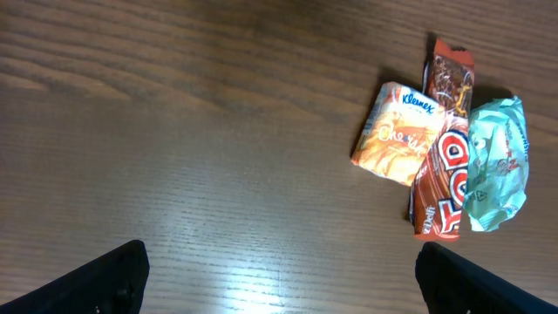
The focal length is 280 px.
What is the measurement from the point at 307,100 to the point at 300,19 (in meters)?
0.067

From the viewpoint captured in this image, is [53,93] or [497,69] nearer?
[53,93]

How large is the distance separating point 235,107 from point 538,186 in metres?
0.315

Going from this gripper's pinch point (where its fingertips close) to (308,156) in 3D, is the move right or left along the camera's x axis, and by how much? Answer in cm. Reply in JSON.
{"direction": "right", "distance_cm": 2.5}

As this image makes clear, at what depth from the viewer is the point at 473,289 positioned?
68 millimetres

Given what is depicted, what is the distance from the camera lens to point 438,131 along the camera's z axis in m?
0.230

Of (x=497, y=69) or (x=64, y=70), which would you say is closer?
(x=64, y=70)

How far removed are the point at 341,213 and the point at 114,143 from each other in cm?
20.4

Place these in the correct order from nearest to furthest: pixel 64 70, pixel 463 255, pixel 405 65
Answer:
1. pixel 64 70
2. pixel 405 65
3. pixel 463 255

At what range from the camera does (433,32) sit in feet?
0.827

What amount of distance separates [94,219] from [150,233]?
4.6 cm

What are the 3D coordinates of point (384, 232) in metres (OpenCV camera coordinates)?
(0.099, 0.072, 0.271)

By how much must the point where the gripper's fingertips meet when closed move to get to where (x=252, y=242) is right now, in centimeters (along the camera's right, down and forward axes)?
(-2.5, 4.2, 15.9)

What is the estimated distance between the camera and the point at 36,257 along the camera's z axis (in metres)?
0.230

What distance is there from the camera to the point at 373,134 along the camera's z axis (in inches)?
9.05

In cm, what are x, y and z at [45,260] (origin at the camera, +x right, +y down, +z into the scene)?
(-19.5, 8.5, 23.2)

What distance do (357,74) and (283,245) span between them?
0.166 meters

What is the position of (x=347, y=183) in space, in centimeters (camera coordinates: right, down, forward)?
(6.0, 2.4, 26.0)

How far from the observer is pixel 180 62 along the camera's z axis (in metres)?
0.226

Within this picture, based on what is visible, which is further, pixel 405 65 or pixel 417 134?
pixel 405 65

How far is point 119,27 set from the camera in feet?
0.712

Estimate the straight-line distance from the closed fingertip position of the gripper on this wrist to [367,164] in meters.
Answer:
0.157

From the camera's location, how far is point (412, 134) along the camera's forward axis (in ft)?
0.752

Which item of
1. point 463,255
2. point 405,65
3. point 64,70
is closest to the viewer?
point 64,70

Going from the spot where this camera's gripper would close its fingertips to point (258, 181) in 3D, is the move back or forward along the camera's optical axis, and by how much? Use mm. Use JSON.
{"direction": "forward", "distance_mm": 153}

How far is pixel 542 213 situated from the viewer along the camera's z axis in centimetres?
29.4

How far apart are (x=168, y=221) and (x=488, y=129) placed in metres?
0.284
